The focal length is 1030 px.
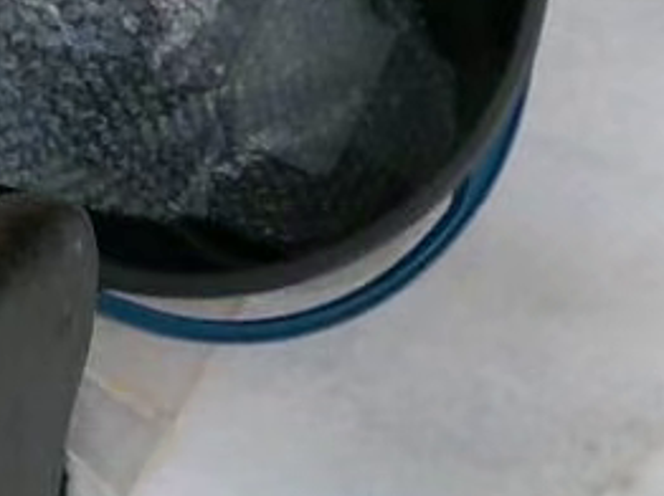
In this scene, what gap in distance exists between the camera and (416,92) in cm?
63.7

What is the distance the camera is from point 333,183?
0.644m

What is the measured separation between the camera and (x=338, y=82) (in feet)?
1.955

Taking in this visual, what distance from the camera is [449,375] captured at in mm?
661

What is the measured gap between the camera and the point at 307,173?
626mm

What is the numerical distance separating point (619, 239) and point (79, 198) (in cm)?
34.8

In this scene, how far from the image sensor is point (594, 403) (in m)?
0.651

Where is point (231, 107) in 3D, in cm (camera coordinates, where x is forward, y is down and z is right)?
(53.9, -7.5, -5.3)

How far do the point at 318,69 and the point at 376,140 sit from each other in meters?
0.086

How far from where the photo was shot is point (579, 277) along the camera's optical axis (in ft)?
2.167

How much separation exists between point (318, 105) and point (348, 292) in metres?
0.132

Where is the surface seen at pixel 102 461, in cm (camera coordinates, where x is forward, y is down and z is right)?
(67.8, 13.9, -15.0)

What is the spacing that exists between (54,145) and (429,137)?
0.858 ft

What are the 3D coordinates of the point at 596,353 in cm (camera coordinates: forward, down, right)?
(65.4, 6.4, 16.4)

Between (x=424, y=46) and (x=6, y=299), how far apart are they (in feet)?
1.872

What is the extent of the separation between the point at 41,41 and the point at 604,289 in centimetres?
38.4

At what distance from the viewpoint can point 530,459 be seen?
0.650 meters

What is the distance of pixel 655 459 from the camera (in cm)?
64.4
